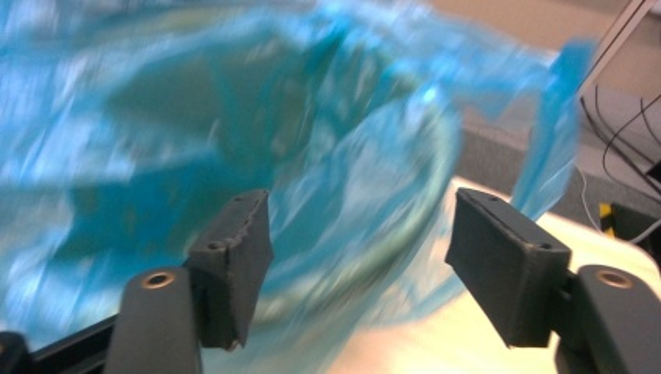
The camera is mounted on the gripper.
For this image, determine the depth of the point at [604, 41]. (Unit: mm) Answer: 1175
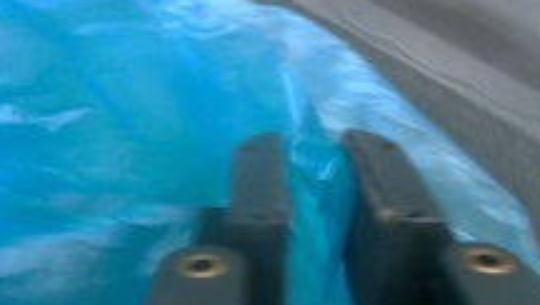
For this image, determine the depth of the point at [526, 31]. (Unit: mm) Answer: 1823
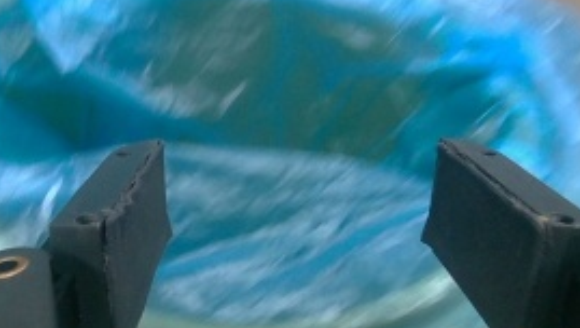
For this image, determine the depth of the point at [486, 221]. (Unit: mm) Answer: 81
